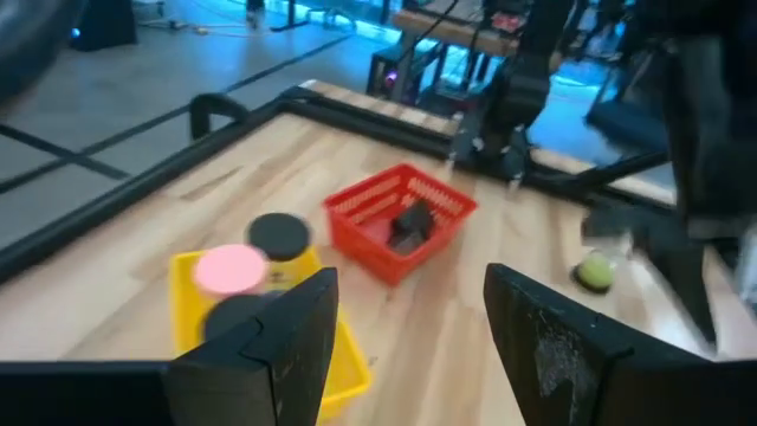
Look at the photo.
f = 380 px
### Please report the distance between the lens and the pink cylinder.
approx. 24.4 centimetres

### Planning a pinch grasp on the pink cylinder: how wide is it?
approx. 4.4 centimetres

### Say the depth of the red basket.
approx. 47.2 centimetres

